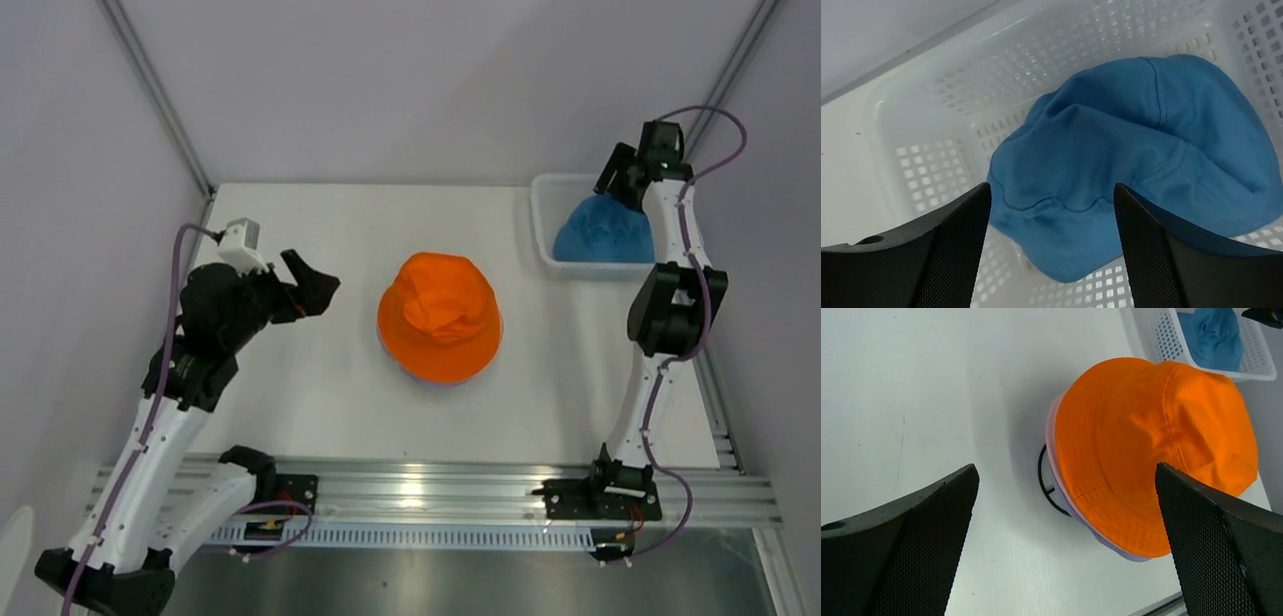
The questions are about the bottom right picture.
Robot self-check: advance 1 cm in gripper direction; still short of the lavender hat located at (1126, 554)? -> yes
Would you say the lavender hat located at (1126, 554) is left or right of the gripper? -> I'd say right.
